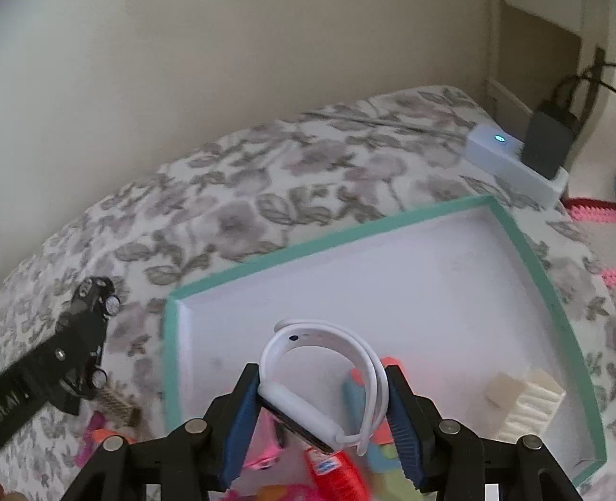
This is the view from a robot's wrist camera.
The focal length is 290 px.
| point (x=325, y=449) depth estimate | 0.086 metres |
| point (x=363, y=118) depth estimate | 0.350 metres |
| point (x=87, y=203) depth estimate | 0.485 metres |
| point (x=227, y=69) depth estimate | 0.374 metres |
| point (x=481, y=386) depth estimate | 0.155 metres |
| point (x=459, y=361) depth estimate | 0.169 metres |
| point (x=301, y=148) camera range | 0.344 metres |
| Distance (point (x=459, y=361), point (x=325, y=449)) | 0.128 metres |
